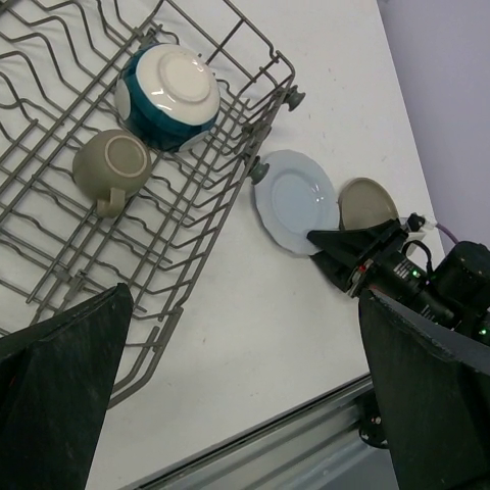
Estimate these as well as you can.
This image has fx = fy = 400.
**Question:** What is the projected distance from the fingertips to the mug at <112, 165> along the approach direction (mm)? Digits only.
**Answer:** 201

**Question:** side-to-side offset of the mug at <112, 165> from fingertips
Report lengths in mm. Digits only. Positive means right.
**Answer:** -129

